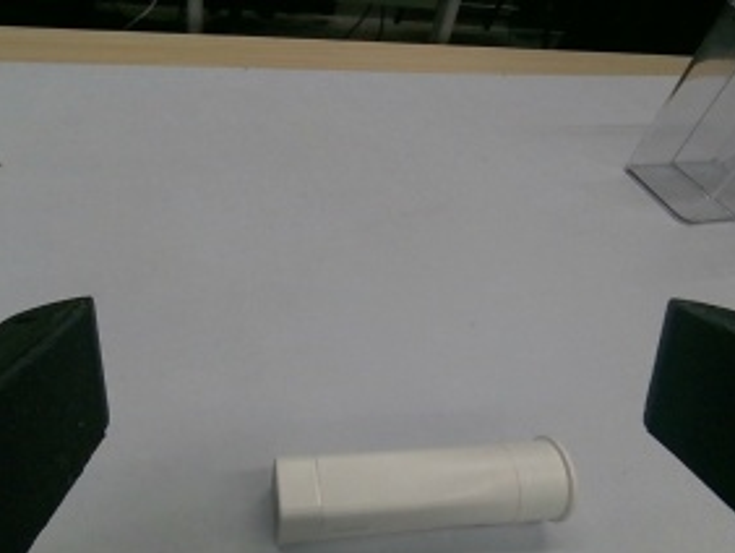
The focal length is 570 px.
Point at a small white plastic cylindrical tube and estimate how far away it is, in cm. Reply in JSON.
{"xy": [426, 486], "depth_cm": 16.4}
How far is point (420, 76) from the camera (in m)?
0.403
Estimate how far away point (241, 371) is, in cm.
20.6
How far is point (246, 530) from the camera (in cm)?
16.8
